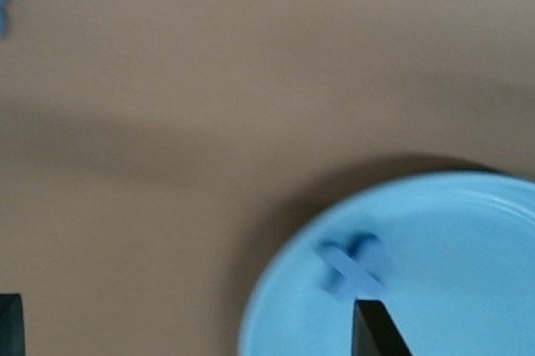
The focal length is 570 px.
Is the blue plate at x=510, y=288 at a distance of less than 40 centimetres from the tips of the gripper fingers?
Yep
